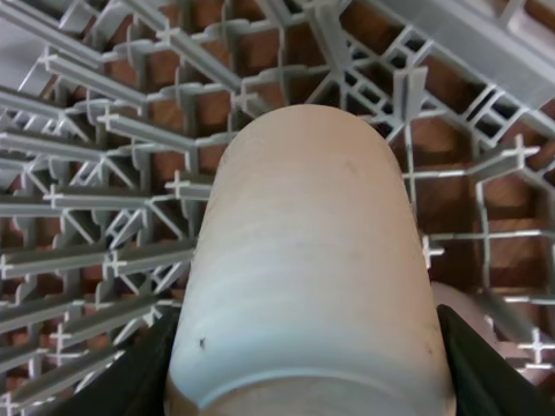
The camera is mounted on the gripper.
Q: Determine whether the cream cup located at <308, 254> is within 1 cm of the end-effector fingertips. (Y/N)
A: N.
